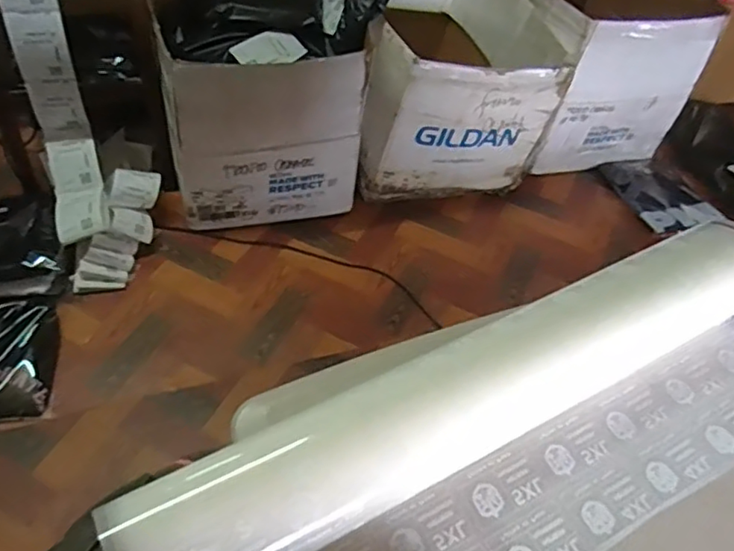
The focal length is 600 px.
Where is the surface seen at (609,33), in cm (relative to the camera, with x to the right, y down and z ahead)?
(54.7, -54.8, 137.0)

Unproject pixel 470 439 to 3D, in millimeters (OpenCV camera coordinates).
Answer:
(73, 116, 435)

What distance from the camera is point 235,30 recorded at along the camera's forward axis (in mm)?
1294

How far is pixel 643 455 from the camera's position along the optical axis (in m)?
0.48

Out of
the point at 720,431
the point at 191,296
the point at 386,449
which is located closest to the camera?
the point at 386,449

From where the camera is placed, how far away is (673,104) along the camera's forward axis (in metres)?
1.58

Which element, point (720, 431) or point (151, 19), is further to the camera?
point (151, 19)

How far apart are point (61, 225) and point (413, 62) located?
2.696ft

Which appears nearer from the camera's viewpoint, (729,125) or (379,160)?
(379,160)

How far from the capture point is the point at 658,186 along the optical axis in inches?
65.28

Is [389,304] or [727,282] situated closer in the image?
[727,282]

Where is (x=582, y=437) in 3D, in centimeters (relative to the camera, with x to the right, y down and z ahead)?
(17.0, 12.7, 48.8)

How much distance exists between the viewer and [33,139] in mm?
1494

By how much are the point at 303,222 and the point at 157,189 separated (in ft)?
1.17

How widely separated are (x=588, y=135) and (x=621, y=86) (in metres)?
0.15

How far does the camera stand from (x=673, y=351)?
21.49 inches

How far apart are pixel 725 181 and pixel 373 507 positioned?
1.64 m

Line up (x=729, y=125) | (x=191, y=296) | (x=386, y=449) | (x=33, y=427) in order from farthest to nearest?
1. (x=729, y=125)
2. (x=191, y=296)
3. (x=33, y=427)
4. (x=386, y=449)

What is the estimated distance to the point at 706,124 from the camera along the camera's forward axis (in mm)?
1822

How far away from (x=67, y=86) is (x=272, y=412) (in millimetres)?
1066

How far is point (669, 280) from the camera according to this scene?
0.52 meters

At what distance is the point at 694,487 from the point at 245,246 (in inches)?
43.74

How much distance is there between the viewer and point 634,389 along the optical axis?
520mm
